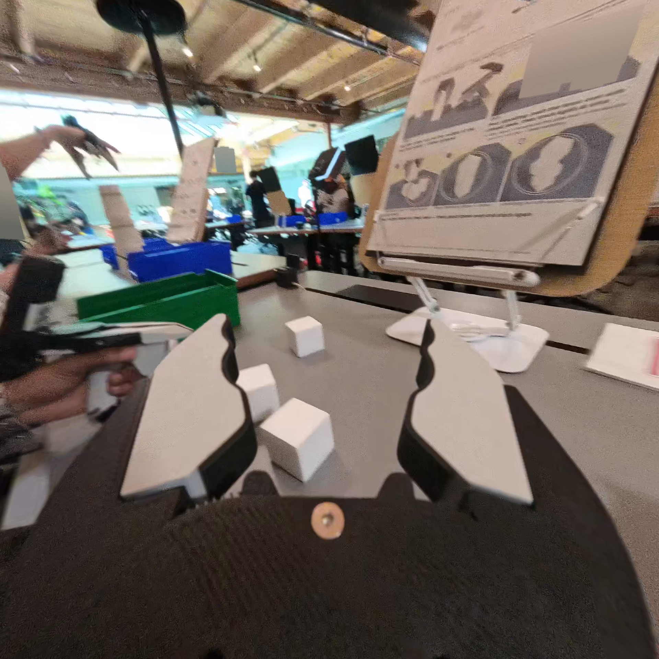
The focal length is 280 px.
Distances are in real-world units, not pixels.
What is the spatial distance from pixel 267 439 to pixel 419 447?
22.7 centimetres

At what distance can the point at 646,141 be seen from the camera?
253 mm

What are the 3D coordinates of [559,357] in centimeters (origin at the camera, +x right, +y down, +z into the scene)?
(33.1, 4.0, 39.8)

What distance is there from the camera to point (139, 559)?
4.5 cm

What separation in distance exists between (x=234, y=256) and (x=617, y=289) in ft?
10.123

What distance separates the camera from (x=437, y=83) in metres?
0.414

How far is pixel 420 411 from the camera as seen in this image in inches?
3.06

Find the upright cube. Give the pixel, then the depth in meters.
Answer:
[304,335], 0.461 meters

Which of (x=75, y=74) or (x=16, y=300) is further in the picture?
(x=75, y=74)

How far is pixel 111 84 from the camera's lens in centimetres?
458.7

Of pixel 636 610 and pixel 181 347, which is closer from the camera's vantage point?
pixel 636 610

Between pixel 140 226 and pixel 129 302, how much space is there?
542.9cm

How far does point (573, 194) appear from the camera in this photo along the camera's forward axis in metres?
0.285

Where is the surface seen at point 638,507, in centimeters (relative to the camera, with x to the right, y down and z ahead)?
(24.0, 13.8, 21.5)

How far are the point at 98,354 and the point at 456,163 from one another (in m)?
0.501

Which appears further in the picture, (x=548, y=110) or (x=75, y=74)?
(x=75, y=74)

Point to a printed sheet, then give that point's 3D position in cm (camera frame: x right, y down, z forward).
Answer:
(496, 165), at (20.4, -20.1, 33.9)

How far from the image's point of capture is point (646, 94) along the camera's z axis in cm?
25.4

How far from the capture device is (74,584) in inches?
1.79
